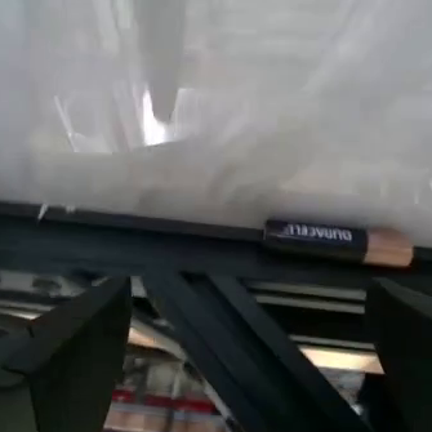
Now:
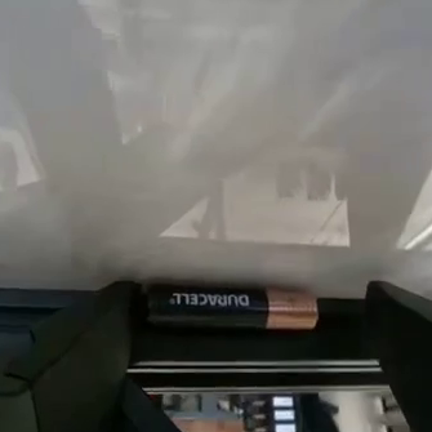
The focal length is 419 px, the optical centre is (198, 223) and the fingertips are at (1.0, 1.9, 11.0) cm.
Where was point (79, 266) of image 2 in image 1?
[214, 203]
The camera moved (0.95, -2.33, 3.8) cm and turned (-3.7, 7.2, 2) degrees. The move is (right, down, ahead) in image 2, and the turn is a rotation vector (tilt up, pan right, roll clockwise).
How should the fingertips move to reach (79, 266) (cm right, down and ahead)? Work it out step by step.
In image 1: (214, 203)
Lens distortion: small
With the camera's turn undone = (214, 203) rotated by (3.7, -7.2, -2) degrees = (160, 176)
Shift in y = 176 - 266 = -90 px
Pixels from centre = 176 - 223 = -47 px
Depth = (focal length × move down - pixels from centre × move ahead) / shift = (419 × (-2.33) - (-47) × 3.8) / (-90) = (-976.27 - (-178.6)) / (-90) = -797.67 / (-90) = 8.9 cm
Right of the camera = (x - centre x) × depth / focal length = (79 - 198) × 8.9 / 419 = -2.5 cm
Down from the camera = (y - centre y) × depth / focal length = (266 - 223) × 8.9 / 419 = 0.9 cm
From the fingertips = (right, down, depth) - fingertips = (-2.5, 0.9, 8.9) - (1.0, 1.9, 11.0) = (-3.5, -1.0, -2.1) cm
Between the fingers? maybe
